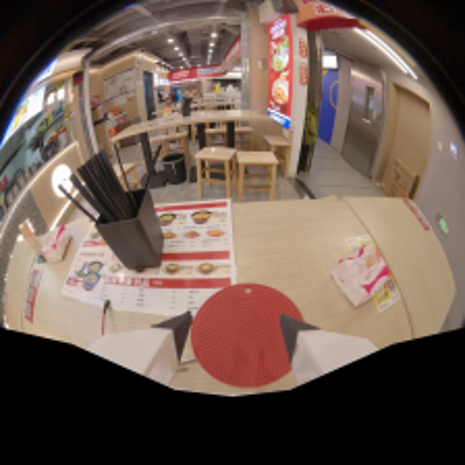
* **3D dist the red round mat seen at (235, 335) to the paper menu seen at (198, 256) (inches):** 7
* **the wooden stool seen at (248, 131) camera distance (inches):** 79
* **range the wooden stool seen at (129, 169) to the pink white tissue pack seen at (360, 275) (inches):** 70
